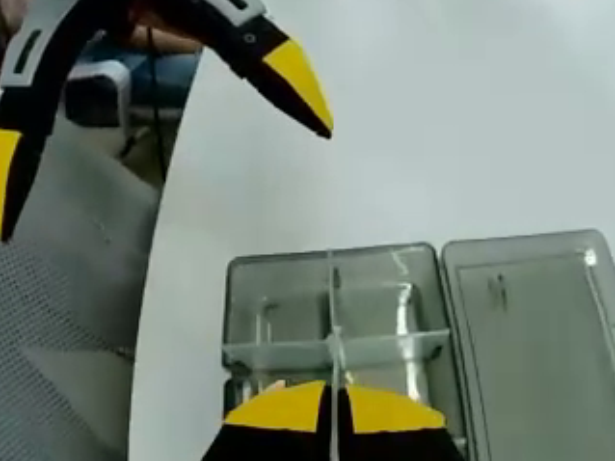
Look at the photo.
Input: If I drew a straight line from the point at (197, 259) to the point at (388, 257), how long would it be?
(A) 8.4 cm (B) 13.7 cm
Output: (B)
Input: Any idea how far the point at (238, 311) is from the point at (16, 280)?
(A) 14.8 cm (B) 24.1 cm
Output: (A)
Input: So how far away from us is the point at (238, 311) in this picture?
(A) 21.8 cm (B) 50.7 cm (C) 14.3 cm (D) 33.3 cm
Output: (A)
